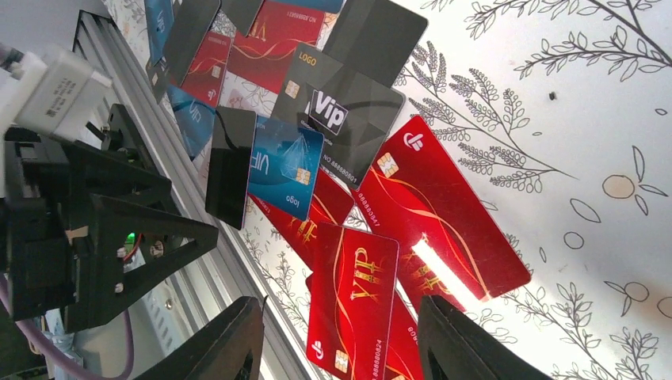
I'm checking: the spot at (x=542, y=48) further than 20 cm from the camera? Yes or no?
No
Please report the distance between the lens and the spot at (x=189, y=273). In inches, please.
11.5 in
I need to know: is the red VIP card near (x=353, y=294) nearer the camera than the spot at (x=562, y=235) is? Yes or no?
No
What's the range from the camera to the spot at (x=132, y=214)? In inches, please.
6.7 in
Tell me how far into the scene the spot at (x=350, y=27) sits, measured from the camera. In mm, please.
183 mm
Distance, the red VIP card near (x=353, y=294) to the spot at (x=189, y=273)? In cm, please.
17.5 cm
